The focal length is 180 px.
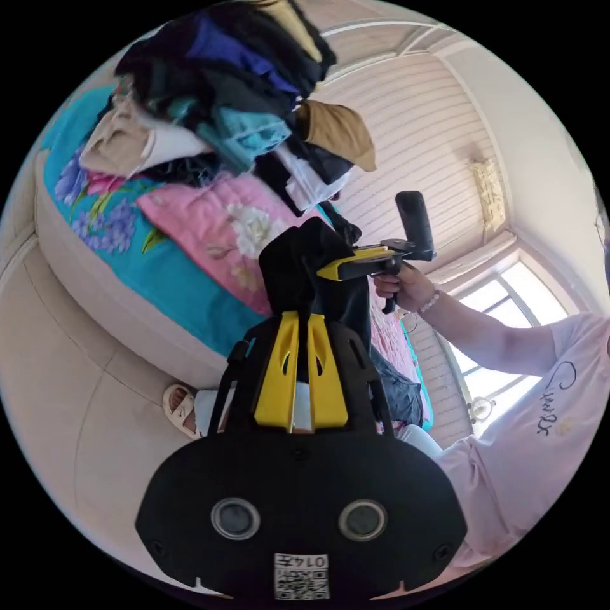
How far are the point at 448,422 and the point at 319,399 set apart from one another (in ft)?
8.09

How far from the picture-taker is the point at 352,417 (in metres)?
0.06

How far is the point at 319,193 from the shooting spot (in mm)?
470

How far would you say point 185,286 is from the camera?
0.21m

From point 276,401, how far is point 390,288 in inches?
9.99

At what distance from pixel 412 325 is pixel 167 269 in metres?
2.96

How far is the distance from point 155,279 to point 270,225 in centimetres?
24.9

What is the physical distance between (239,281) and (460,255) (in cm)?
325.5

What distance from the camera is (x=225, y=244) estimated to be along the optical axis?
244 millimetres

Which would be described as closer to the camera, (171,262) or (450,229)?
(171,262)

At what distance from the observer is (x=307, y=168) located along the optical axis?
41.3cm

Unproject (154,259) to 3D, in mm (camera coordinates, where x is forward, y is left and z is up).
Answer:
(179, 203, 69)

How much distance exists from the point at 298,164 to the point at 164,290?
1.522ft

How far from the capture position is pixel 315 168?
0.42 meters

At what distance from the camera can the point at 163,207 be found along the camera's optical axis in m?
0.17

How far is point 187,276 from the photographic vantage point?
0.21 meters

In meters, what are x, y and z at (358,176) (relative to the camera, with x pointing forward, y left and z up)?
(1.726, -0.617, 1.599)

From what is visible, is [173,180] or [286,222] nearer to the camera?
[173,180]

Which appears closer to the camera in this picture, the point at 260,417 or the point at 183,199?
the point at 260,417

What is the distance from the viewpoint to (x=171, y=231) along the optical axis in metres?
0.18

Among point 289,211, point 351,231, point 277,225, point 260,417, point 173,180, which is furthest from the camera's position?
point 351,231

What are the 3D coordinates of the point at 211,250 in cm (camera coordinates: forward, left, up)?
(22.7, 13.6, 8.7)

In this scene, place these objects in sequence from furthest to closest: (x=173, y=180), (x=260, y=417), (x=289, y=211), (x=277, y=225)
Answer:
(x=289, y=211) → (x=277, y=225) → (x=173, y=180) → (x=260, y=417)
